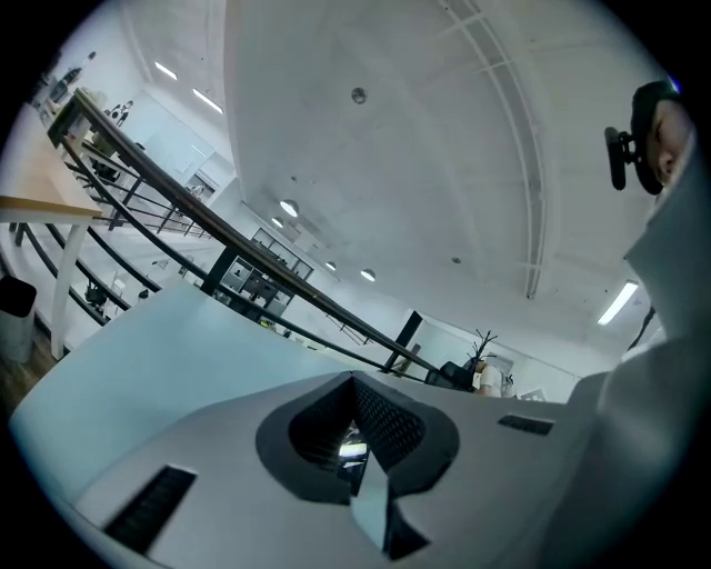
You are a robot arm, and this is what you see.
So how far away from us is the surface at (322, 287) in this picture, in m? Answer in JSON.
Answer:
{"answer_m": 6.51}
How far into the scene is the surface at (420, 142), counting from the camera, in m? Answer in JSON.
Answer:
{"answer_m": 1.85}
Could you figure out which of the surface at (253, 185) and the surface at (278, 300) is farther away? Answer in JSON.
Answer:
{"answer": "surface at (278, 300)"}
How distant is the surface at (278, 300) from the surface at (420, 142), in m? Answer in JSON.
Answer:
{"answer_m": 6.72}
